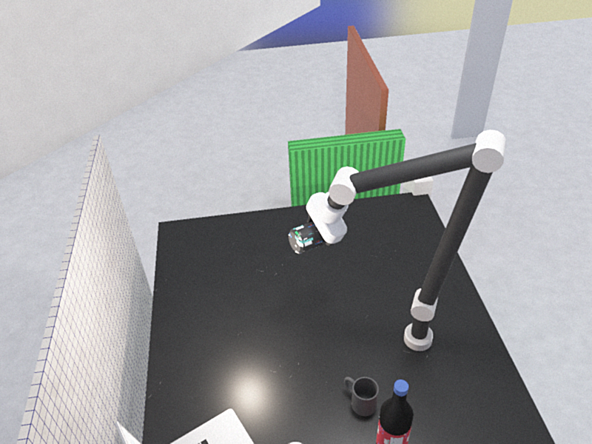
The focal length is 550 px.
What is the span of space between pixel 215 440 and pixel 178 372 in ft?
0.82

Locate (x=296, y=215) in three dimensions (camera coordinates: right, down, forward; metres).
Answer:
(0.001, -0.024, 2.066)

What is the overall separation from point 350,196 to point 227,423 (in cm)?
69.1

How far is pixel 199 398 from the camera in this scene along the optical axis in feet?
4.96

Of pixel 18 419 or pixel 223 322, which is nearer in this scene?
pixel 223 322

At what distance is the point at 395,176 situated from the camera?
1.21m

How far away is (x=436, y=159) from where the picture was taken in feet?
3.84

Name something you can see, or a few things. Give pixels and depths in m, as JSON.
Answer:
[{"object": "bottle", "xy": [395, 416], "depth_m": 1.224}, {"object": "mug", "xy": [364, 391], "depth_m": 1.495}]

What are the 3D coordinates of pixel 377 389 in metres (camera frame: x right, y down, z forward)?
(0.213, 0.437, 1.422)

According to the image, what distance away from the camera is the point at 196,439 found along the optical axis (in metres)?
1.41

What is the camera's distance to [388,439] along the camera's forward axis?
4.186ft

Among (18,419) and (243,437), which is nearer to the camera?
(243,437)

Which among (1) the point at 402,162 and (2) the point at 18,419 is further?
(2) the point at 18,419

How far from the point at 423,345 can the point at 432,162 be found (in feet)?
2.10

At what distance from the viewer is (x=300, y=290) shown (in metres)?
1.79

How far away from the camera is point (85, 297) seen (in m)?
1.46

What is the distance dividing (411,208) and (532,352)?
1.10m

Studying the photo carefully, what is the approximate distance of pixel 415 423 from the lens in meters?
1.44
